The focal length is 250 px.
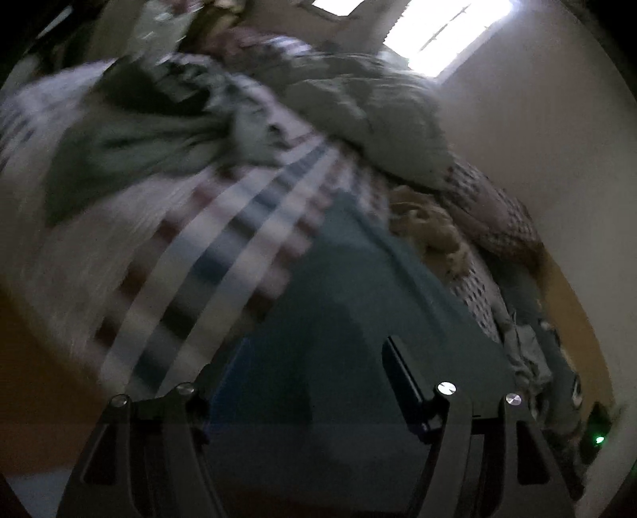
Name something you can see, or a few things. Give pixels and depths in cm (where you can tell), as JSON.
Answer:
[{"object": "tan cloth", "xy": [430, 227], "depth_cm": 38.5}, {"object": "grey quilt", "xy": [358, 104], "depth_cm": 56.5}, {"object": "dark teal garment", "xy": [339, 279], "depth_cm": 22.0}, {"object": "bright window", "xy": [438, 31]}, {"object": "crumpled grey-green garment", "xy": [139, 147], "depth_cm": 15.0}]

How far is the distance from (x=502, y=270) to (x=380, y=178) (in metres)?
0.941

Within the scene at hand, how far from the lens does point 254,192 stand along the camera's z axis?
0.219m

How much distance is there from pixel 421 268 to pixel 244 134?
0.926 ft

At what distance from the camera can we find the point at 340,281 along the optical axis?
218 millimetres

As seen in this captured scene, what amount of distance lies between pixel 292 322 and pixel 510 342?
0.646 m

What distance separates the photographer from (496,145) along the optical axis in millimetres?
1021

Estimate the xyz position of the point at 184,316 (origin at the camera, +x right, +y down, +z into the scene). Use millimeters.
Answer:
(-88, 28, 151)

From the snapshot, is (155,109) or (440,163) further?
(440,163)

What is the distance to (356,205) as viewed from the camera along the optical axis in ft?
1.061

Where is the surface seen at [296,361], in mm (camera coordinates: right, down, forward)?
(-11, 59, 164)

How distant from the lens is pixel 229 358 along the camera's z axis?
100mm

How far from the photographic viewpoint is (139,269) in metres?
0.140

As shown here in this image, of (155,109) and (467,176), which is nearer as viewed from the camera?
(155,109)

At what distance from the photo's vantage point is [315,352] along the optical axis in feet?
0.563

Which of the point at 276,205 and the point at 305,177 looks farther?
the point at 305,177

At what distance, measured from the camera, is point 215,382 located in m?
0.083

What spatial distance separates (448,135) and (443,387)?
152.2 cm
